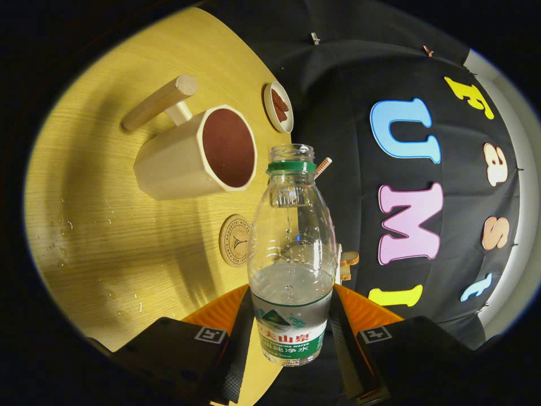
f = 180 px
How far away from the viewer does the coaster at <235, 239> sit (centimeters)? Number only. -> 27.6
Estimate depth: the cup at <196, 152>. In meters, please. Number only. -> 0.111
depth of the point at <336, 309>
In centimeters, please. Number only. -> 9.6
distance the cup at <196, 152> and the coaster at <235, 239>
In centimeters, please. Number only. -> 19.4
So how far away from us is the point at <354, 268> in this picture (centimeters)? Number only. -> 64.3
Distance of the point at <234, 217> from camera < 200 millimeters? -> Nope
